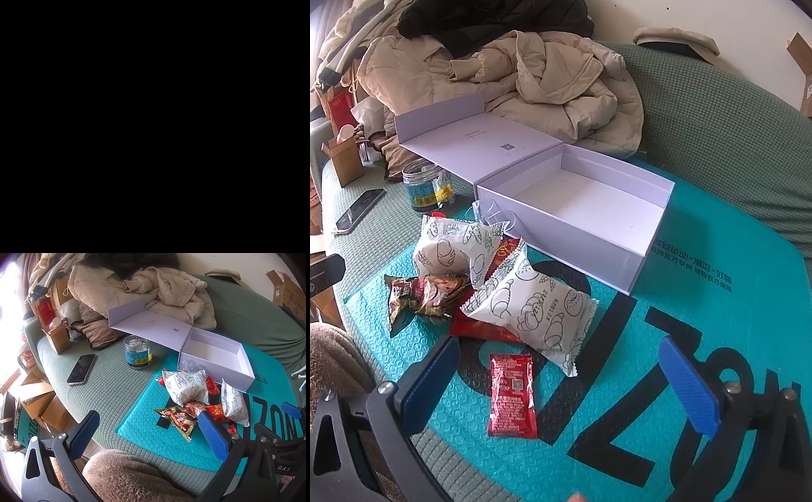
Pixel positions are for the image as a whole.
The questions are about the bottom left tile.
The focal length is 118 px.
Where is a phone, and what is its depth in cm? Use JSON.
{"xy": [81, 368], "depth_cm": 34.0}
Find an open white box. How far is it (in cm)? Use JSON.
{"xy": [246, 367], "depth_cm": 28.1}
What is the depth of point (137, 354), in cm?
30.1
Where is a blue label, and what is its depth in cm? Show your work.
Position in the image: (138, 353)
Opposite edges: (126, 357), (148, 357)
Size in pixels = 148 - 126 = 22 px
True size ≈ 6.1 cm
Distance from the camera = focal length × true size / size in pixels = 118 × 6.1 / 22 = 32.7 cm
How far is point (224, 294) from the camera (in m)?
0.419
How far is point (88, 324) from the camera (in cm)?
44.7
